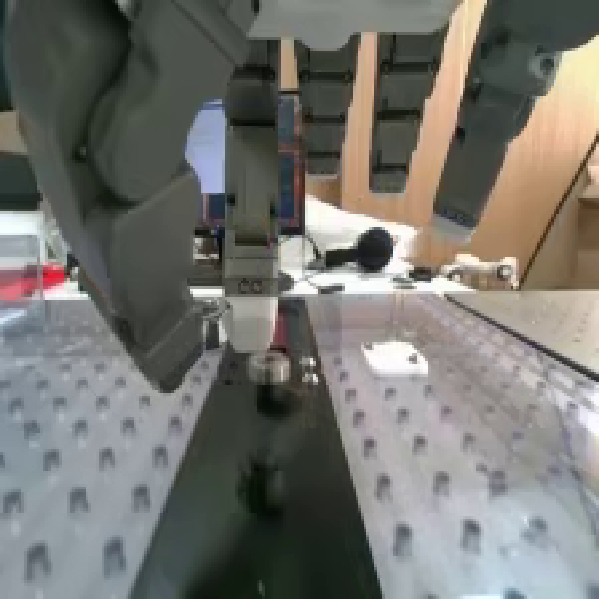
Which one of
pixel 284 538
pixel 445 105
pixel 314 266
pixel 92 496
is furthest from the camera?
pixel 445 105

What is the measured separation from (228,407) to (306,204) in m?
1.00

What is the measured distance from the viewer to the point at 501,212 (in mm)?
2819

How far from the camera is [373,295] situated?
18.20 inches

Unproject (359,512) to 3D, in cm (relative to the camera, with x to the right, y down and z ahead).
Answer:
(1.9, 5.6, 12.6)

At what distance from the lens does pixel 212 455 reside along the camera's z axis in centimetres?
15.4

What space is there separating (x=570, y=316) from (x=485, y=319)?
94mm

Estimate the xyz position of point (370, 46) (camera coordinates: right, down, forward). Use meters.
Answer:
(0.465, -1.316, 2.530)

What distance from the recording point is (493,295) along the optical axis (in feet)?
1.56

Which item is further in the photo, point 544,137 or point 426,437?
point 544,137

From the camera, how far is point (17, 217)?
118.0 cm

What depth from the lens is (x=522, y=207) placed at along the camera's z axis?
2828 millimetres

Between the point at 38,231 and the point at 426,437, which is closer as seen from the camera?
the point at 426,437

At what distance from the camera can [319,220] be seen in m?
1.14

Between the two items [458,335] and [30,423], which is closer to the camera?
[30,423]

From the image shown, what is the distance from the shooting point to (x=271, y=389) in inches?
7.79

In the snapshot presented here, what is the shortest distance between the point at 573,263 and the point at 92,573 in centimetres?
357.5

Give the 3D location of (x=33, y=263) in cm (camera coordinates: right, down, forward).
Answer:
(-30.4, -3.0, 41.0)

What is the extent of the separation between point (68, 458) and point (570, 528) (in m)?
0.21

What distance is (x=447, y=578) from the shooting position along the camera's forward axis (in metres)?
0.11

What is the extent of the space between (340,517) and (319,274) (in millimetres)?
933

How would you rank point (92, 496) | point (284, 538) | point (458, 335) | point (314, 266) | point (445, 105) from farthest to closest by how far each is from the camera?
point (445, 105) → point (314, 266) → point (458, 335) → point (92, 496) → point (284, 538)
